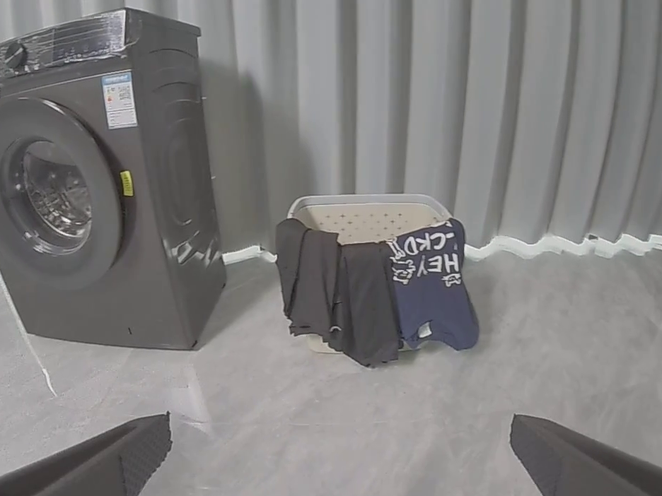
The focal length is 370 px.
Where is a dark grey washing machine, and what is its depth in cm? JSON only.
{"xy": [79, 124], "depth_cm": 64.1}
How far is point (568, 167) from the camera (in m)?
1.316
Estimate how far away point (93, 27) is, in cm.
59.4
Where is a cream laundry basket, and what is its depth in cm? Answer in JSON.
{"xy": [362, 218], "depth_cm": 102.2}
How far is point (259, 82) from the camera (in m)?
1.146
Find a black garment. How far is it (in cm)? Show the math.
Position in the image: (362, 312)
Edge pixels: (334, 304), (395, 304)
Span in pixels = 395 - 334 = 61 px
Physical span ≈ 13.2 cm
Depth = focal length * physical span / span in pixels = 370 * 13.2 / 61 = 80.1 cm
